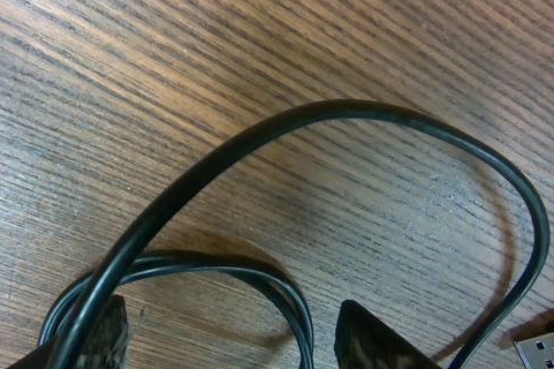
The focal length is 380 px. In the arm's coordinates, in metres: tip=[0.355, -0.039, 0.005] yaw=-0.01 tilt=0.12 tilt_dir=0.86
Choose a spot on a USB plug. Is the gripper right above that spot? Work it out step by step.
USB plug: pixel (553, 348)
Spot straight below the gripper: (229, 279)
Error right in the picture ≈ 0.111 m
Error up in the picture ≈ -0.031 m
Picture right, in the arm's axes = (cos(yaw), sin(yaw)) = (cos(-0.01), sin(-0.01)) = (1.000, -0.010)
Picture up, in the arm's axes = (-sin(yaw), cos(yaw)) = (0.010, 1.000)
Move = error right · picture right + error up · picture up = 0.111 · (1.000, -0.010) + (-0.031) · (0.010, 1.000) = (0.111, -0.032) m
Target = tip + move = (0.355, -0.039) + (0.111, -0.032) = (0.466, -0.071) m
Length of the move = √(0.111² + (-0.032)²) = 0.116 m
Lined up (within 0.02 m)? 0.116 ≥ 0.02, so no
